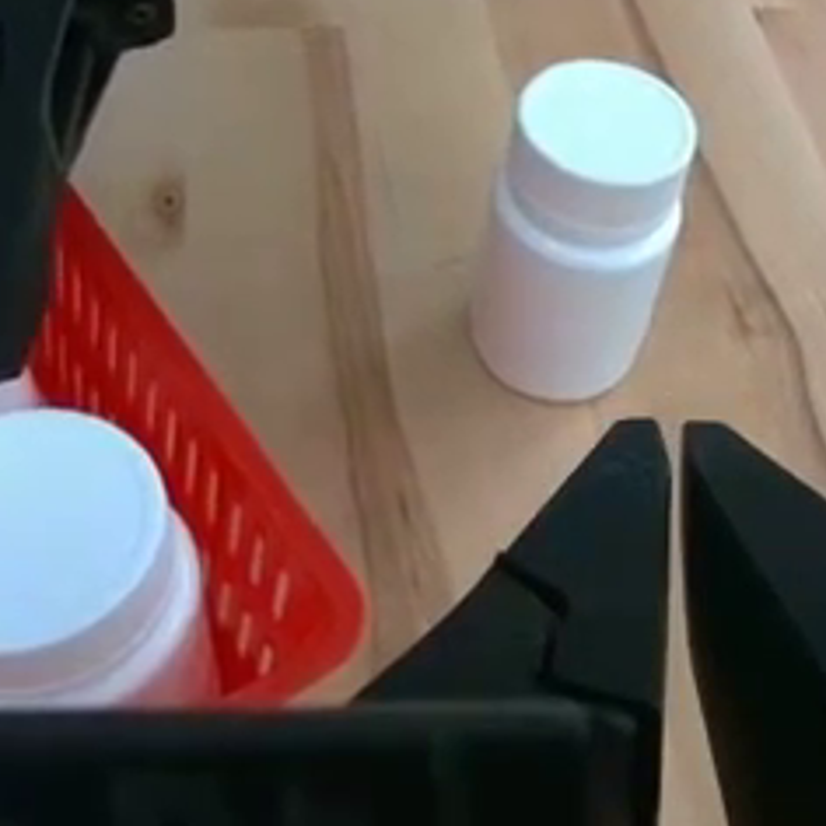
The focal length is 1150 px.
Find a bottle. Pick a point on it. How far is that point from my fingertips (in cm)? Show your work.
Where the fingertips would meet: pixel (699, 484), depth ≈ 10.9 cm
Bottle: pixel (589, 183), depth ≈ 21.2 cm
Forward = object depth − fingertip depth = 21.2 − 10.9 = 10.3 cm
Right of the fingertips ≈ -1.0 cm
Down from the fingertips ≈ -3.8 cm
Total distance = √(forward² + right² + down²) = √(10.3² + (-1.0)² + (-3.8)²) = 11.0 cm
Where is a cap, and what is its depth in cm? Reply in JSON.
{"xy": [22, 572], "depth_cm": 14.3}
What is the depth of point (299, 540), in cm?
17.0
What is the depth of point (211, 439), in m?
0.180
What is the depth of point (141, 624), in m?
0.149
